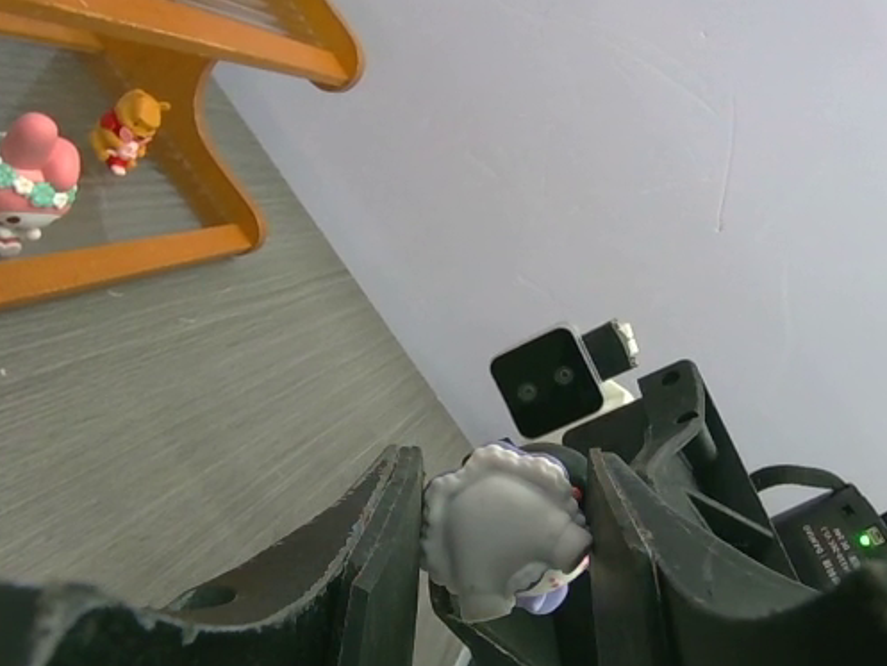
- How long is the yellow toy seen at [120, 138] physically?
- Roughly 51 mm
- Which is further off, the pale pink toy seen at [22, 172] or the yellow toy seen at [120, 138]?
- The yellow toy
